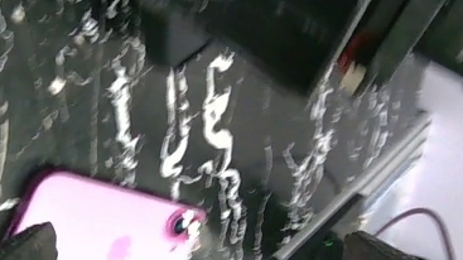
Teleop check — nudging the hand 0.04 m forward, would it still be short of the pink case near <120, 249>? Answer: yes
How far do I shift left or right to line up with the pink case near <120, 249> in meters? Leave out the unit. Positive means right. Answer: -0.049
